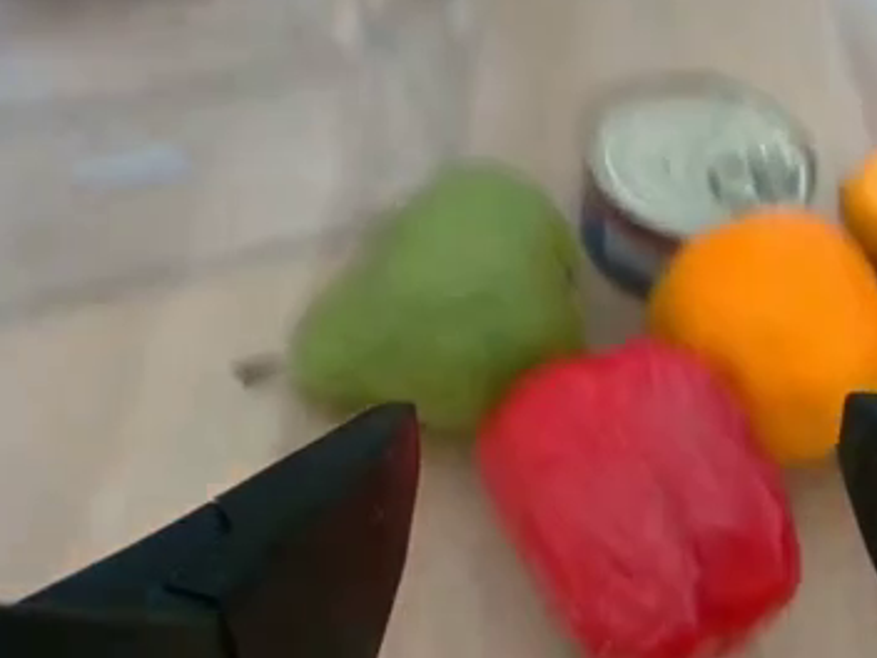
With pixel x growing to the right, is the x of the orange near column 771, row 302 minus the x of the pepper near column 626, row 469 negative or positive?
positive
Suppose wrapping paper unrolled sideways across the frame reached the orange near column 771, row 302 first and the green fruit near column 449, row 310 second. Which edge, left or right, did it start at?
right
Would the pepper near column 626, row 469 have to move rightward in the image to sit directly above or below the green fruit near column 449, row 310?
no
